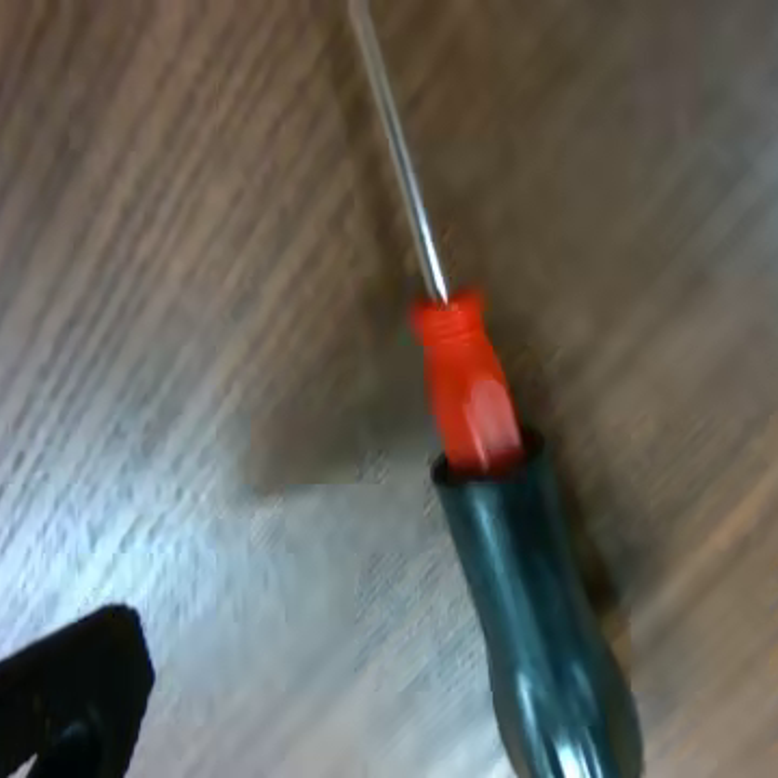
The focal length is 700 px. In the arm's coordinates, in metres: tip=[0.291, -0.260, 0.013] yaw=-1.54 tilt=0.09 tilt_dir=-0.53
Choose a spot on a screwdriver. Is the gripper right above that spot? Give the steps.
Screwdriver: pixel (504, 519)
Going straight down, the gripper lands at: (482, 596)
Gap right in the image ~ 0.003 m
Gap up in the image ~ 0.014 m
Image right, in the arm's axes = (cos(yaw), sin(yaw)) = (cos(-1.54), sin(-1.54)) = (0.031, -1.000)
Image up, in the arm's axes = (-sin(yaw), cos(yaw)) = (1.000, 0.031)
Move = gap right * image right + gap up * image up = 0.003 * (0.031, -1.000) + 0.014 * (1.000, 0.031) = (0.014, -0.003) m
Goal = tip + move = (0.291, -0.260) + (0.014, -0.003) = (0.305, -0.263) m
Length of the move = sqrt(0.014**2 + (-0.003)**2) = 0.014 m
Lined up (within 0.02 m)? 0.014 < 0.02, so yes
